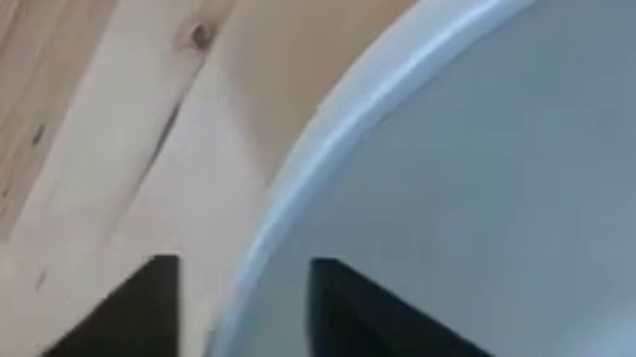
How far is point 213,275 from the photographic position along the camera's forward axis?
17.6 centimetres

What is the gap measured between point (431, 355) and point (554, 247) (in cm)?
8.0

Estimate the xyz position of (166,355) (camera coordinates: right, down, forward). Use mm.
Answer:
(-17, 20, 85)

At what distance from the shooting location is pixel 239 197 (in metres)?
0.167

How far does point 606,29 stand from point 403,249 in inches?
1.81

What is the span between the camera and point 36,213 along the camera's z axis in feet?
0.544

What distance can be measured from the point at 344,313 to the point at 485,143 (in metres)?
0.052

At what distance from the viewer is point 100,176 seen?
163 millimetres

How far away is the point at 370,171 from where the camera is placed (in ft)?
0.387

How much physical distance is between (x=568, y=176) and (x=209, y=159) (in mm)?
69

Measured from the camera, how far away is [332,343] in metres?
0.094

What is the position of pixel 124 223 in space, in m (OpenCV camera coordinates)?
(-0.044, 0.010, 0.169)

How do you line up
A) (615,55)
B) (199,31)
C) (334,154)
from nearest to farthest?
(334,154), (615,55), (199,31)

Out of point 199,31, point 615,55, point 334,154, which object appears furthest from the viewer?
point 199,31

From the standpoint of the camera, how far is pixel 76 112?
15.5cm

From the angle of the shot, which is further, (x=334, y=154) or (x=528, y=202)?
(x=528, y=202)

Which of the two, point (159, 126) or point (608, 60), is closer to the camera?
point (608, 60)

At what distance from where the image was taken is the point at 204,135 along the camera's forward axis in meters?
0.160

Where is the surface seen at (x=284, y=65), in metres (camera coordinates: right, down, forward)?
(-0.007, -0.023, 0.154)

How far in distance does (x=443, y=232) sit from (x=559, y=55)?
0.112ft

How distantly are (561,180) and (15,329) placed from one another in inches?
5.02

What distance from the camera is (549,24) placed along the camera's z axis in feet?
0.390

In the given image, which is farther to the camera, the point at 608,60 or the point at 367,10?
the point at 367,10
